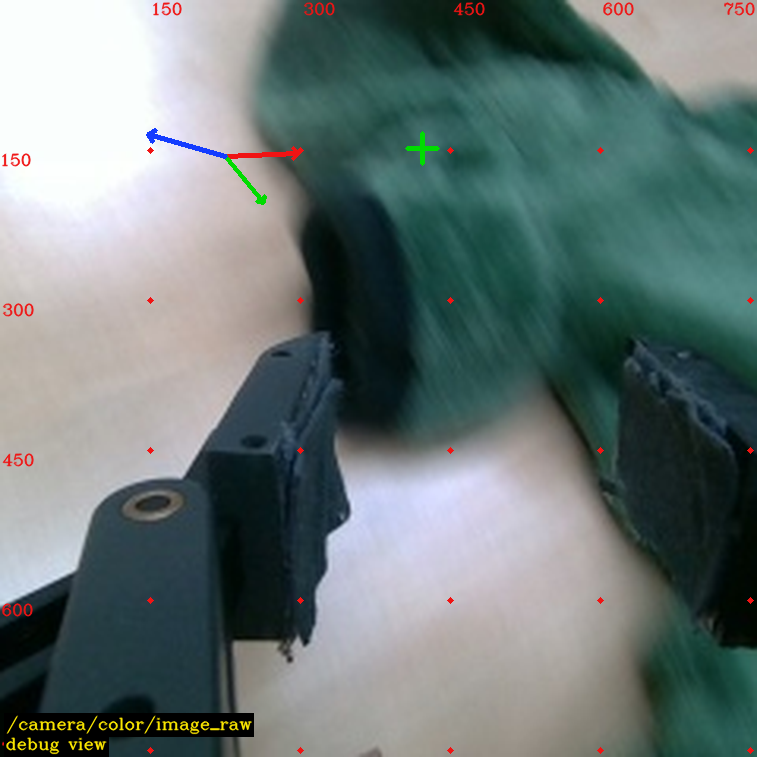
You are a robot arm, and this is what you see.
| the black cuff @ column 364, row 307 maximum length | 5 centimeters |
